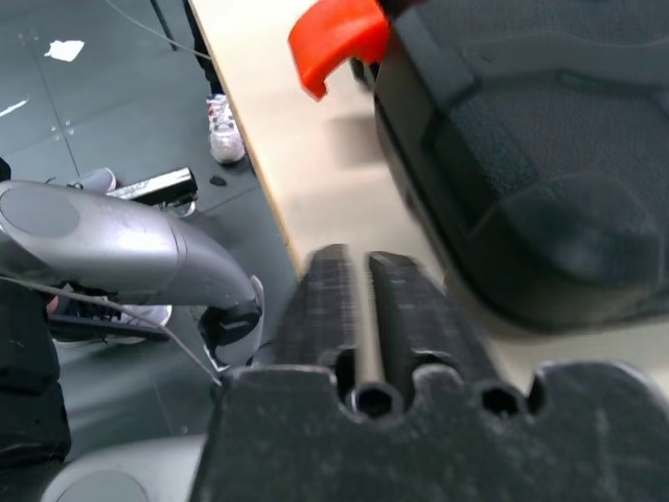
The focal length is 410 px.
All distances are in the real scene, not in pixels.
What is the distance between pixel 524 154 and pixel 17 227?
357 mm

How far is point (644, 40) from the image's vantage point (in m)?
0.12

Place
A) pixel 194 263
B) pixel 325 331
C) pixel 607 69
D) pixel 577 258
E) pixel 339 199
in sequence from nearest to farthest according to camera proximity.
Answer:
pixel 325 331, pixel 577 258, pixel 607 69, pixel 339 199, pixel 194 263

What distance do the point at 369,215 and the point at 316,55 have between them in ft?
0.19

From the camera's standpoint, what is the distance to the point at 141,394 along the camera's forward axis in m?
0.86

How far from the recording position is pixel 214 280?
48.8 cm

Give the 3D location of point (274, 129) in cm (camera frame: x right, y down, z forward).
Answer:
(-2.5, -5.3, 18.0)

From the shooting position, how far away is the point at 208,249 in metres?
0.48

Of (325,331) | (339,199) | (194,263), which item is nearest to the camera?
(325,331)

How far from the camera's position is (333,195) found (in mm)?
160

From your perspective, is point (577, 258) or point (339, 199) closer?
point (577, 258)

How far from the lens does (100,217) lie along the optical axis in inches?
14.48

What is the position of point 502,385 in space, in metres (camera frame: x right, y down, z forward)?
(0.023, 0.018, 0.055)

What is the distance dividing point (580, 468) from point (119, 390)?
3.219ft

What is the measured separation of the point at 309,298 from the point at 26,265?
33.2 centimetres

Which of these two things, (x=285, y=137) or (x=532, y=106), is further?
(x=285, y=137)

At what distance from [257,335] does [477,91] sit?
57.4cm

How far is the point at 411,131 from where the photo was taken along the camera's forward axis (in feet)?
0.43

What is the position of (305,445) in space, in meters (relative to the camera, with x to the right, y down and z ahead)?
(-0.003, 0.022, 0.046)

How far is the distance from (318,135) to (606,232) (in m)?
0.11

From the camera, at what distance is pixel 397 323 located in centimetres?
7.1

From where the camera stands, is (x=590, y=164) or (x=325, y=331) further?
(x=590, y=164)

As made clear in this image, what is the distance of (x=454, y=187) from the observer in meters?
0.12
